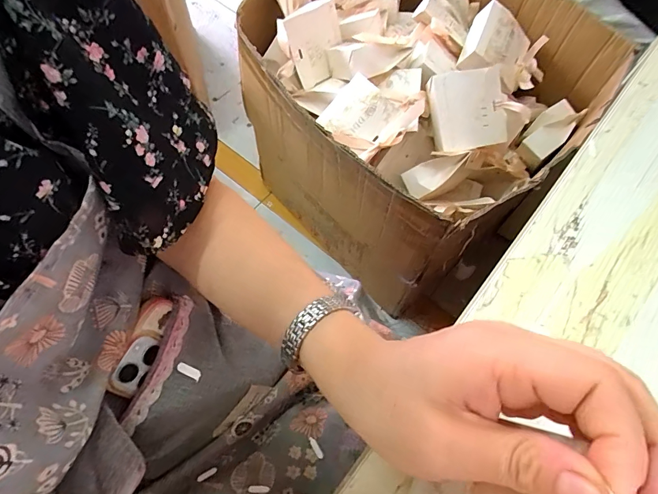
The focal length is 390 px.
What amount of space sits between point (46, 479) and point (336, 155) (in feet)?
1.698

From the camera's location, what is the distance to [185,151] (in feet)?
0.826

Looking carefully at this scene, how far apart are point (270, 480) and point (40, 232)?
0.262 meters

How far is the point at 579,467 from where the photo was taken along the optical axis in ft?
0.400

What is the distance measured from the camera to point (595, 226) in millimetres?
295

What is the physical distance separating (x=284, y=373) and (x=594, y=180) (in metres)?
0.306

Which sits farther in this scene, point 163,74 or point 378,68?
point 378,68

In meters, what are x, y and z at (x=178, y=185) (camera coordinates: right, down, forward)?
(-0.091, -0.037, 0.238)

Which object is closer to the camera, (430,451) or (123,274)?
(430,451)

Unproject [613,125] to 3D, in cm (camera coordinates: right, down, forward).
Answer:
(24.6, -10.5, 34.1)

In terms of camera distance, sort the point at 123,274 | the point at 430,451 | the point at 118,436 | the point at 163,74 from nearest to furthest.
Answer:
the point at 430,451
the point at 163,74
the point at 118,436
the point at 123,274

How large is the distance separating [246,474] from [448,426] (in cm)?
25.2

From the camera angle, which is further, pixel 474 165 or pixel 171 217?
pixel 474 165

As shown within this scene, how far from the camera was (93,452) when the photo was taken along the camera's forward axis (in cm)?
25.6

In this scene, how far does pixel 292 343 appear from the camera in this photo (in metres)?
0.215

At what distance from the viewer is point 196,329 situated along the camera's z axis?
32.8 centimetres

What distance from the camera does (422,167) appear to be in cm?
63.6

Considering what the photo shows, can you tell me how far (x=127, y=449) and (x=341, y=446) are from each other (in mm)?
174

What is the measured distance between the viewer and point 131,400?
29.5cm

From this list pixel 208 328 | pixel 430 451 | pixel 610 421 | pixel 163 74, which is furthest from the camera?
pixel 208 328

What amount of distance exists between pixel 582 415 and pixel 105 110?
0.230 metres

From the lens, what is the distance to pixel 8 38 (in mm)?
166

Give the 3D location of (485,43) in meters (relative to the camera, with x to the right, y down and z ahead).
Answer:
(0.277, -0.359, 0.697)
